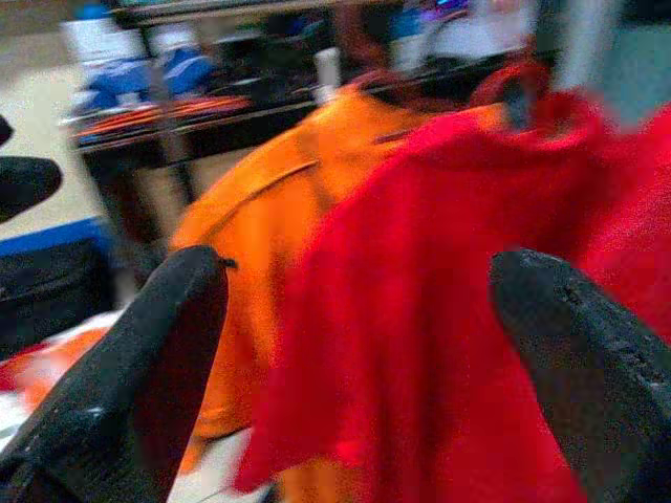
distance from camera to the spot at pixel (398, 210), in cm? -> About 27.6 centimeters.
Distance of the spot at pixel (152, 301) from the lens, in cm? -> About 7.3 centimeters.
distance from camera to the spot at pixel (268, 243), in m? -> About 0.340 meters.
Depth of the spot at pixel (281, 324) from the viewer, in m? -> About 0.299 meters.
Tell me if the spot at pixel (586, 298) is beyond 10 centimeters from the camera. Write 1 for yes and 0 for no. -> 0
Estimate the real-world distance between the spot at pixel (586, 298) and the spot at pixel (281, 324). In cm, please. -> About 24.4 centimeters.
